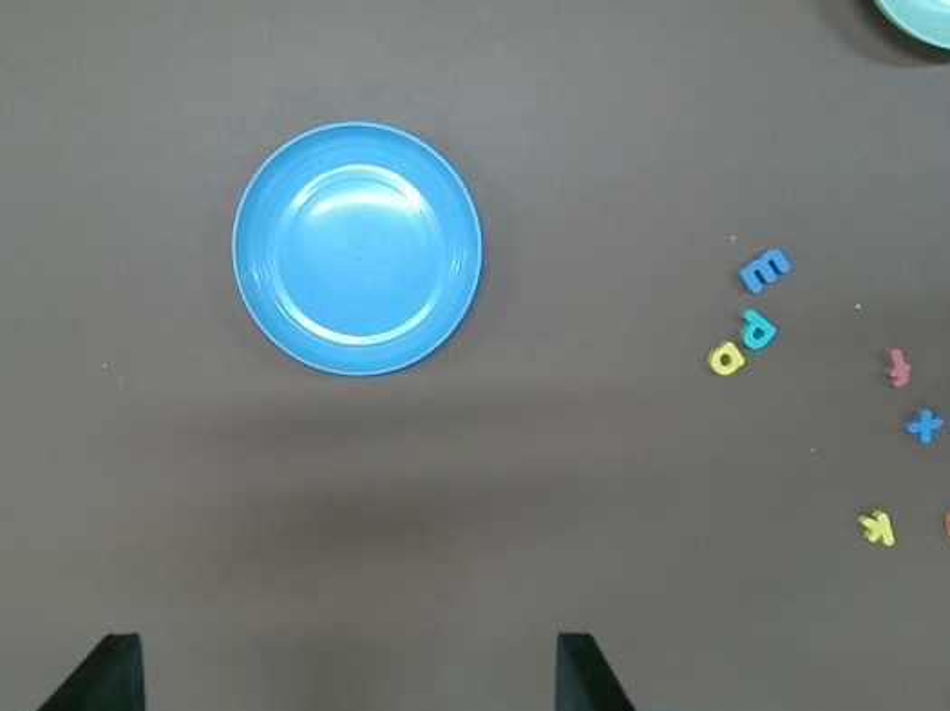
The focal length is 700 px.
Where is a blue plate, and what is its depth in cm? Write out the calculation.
Position in the image: (357, 227)
Opposite edges: (268, 160), (446, 337)
Size in pixels = √((446 − 268)² + (337 − 160)²) = 251 px
True size ≈ 19.8 cm
Depth = focal length × true size / size in pixels = 700 × 19.8 / 251 = 55.2 cm
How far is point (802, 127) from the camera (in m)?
0.558
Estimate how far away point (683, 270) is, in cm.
58.0
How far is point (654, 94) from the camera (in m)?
0.553
